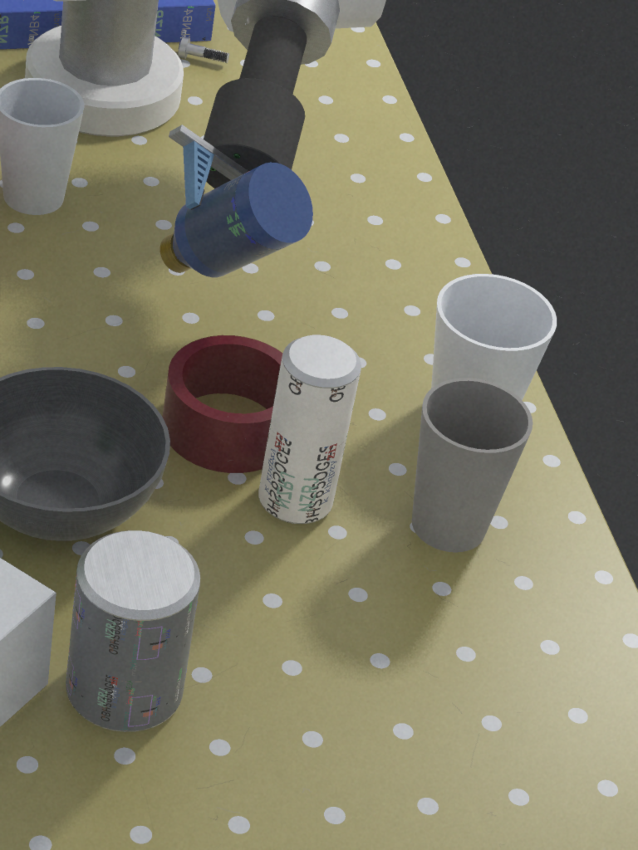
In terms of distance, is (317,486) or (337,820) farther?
(317,486)

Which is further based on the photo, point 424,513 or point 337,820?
point 424,513

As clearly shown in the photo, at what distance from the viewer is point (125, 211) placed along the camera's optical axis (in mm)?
1702

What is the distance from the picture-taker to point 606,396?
111.58 inches

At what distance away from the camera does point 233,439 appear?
4.808ft

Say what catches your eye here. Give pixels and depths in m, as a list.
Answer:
- bolt (200, 51): 1.877 m
- cup (462, 472): 1.399 m

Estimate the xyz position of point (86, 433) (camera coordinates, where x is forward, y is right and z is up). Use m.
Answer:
(1.466, -0.163, -0.006)

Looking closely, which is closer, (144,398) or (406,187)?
(144,398)

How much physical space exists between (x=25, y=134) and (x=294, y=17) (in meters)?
0.23

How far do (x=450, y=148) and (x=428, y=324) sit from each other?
1.62 m

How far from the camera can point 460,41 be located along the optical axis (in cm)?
347.7

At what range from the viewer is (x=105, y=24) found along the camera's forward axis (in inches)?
68.23

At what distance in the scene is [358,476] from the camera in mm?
1504

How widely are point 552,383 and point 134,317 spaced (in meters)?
1.32

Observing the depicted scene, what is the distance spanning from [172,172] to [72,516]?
48.5 cm

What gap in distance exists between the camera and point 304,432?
139.7cm

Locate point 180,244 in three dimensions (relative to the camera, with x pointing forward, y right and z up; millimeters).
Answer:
(1521, -101, 131)

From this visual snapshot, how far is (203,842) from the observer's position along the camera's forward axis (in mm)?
1244
